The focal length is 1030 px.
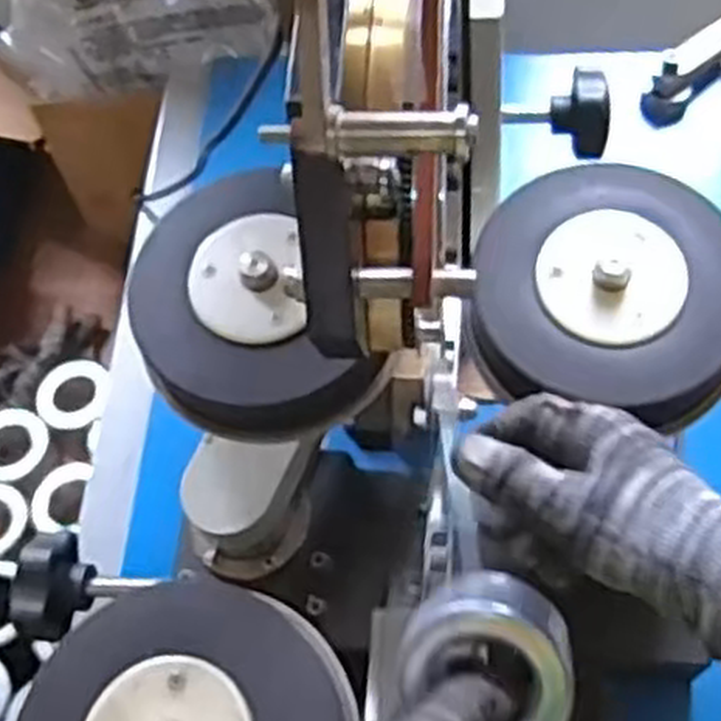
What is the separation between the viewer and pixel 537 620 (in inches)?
17.61

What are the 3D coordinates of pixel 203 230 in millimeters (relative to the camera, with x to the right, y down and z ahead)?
(-79, -67, 525)

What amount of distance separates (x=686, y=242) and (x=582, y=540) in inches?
6.64

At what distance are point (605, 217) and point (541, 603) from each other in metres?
0.18

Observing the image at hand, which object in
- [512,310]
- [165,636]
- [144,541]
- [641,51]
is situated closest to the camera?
[165,636]

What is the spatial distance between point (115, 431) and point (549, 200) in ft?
1.19

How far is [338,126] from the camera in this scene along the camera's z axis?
260 millimetres

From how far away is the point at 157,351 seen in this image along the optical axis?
49.7cm

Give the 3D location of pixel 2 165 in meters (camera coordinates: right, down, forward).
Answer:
(-0.361, -0.199, 1.041)

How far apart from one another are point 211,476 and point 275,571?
71 millimetres

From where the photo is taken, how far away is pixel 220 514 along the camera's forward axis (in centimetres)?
56.7

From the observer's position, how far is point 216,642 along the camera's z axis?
438mm

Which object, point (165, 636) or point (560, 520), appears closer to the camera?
point (560, 520)

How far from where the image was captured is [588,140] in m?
0.68

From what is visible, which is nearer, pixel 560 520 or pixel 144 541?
pixel 560 520

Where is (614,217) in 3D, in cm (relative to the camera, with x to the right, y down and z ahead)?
(12.4, -6.9, 49.2)

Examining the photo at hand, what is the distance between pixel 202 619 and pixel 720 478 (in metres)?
0.37

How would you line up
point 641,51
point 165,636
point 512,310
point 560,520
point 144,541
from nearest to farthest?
point 560,520
point 165,636
point 512,310
point 144,541
point 641,51

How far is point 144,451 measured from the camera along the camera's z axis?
711mm

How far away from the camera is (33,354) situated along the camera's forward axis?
0.97 meters

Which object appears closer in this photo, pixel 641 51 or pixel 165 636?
pixel 165 636

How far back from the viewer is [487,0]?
61.5 cm

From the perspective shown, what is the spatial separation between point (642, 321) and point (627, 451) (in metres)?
0.09
